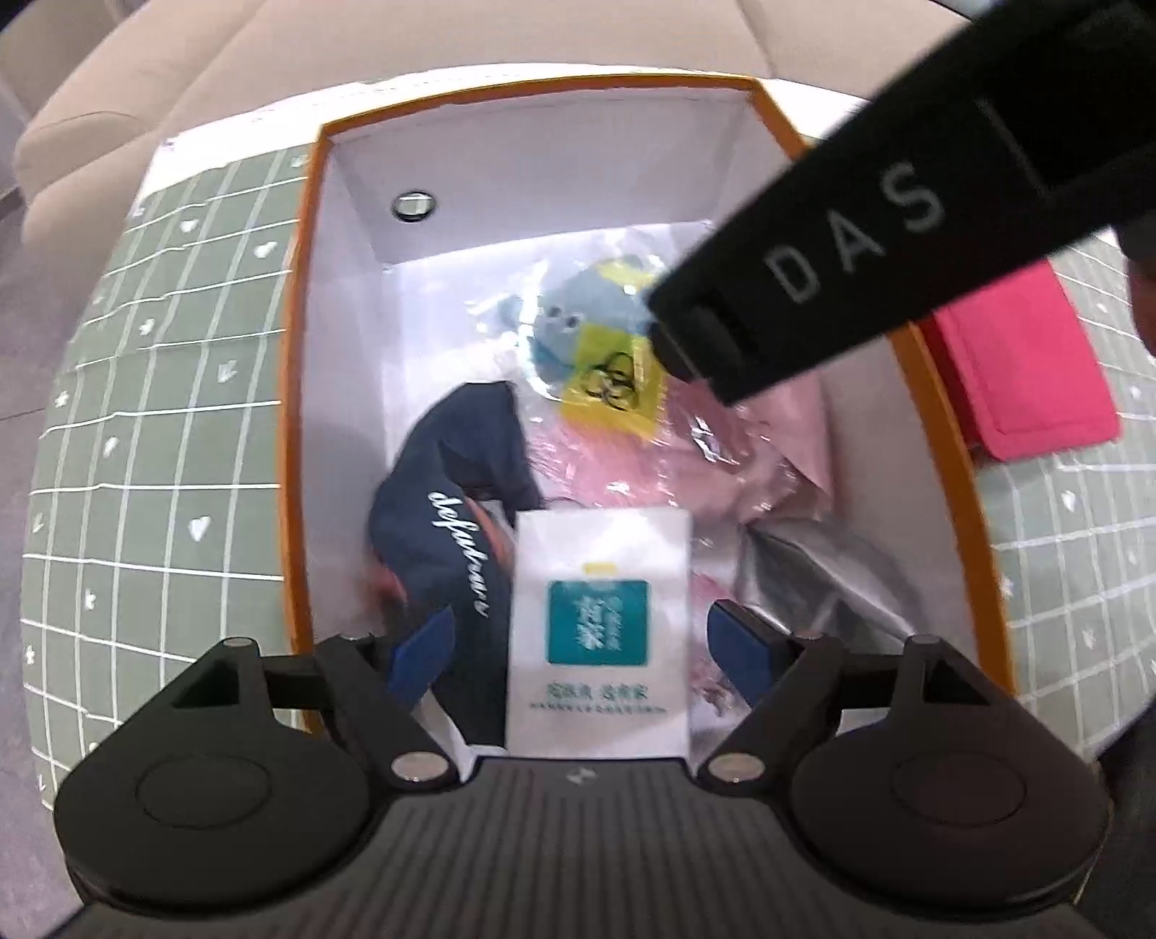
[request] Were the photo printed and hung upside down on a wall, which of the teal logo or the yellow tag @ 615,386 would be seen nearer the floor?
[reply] The yellow tag.
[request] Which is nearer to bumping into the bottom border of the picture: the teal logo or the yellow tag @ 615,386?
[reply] The teal logo.
